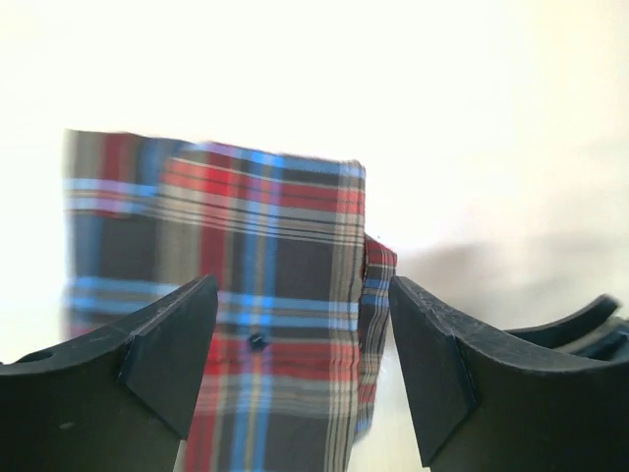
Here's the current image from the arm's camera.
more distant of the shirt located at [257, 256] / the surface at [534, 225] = surface at [534, 225]
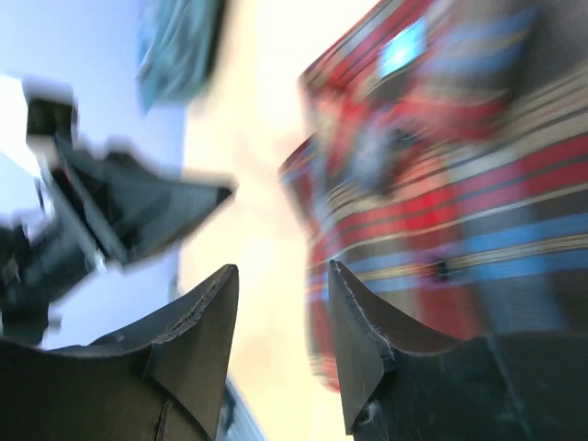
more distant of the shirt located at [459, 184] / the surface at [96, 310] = surface at [96, 310]
